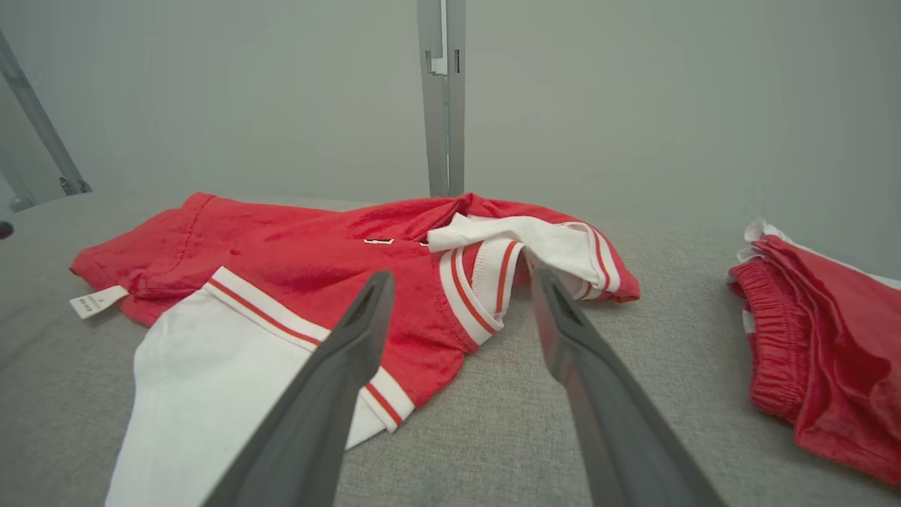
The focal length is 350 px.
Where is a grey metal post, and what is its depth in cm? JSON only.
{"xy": [438, 101], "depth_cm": 62.3}
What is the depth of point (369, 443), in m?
0.17
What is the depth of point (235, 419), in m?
0.17
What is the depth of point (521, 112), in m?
0.61
